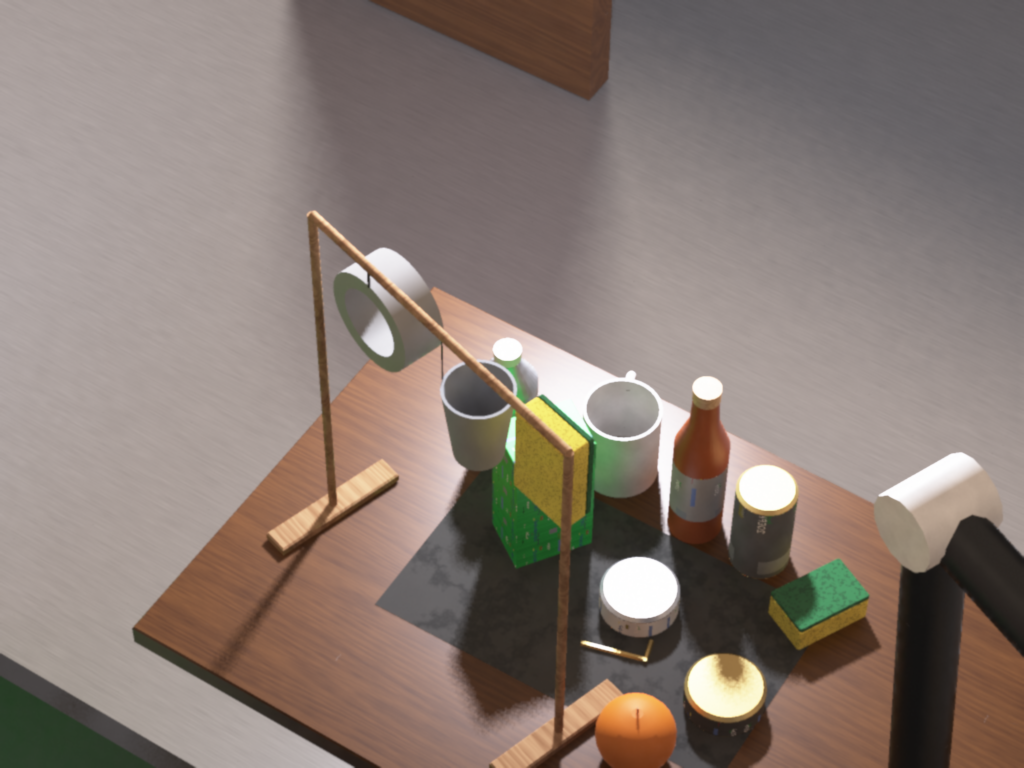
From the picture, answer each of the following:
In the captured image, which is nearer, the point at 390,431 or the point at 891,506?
the point at 891,506

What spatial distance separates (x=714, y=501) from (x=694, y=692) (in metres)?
0.223

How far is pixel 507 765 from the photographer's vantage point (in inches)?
109.16

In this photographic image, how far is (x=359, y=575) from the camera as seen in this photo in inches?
115.60

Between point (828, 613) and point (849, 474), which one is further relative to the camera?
point (849, 474)

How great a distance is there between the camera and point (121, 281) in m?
4.301

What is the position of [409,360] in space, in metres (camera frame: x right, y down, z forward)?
(-0.099, -0.023, 2.634)

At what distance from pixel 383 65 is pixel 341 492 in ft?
5.743

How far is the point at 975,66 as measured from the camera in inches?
181.95

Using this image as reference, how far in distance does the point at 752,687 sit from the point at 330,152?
189.4 cm

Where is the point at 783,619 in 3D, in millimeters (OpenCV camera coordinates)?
(286, 248, 2877)

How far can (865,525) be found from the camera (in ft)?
9.787

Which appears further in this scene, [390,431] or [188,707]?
[188,707]

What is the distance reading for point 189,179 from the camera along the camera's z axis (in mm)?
4442

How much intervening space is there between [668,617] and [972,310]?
155.0cm

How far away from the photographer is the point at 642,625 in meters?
2.865

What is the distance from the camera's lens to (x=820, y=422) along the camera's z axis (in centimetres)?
413.1
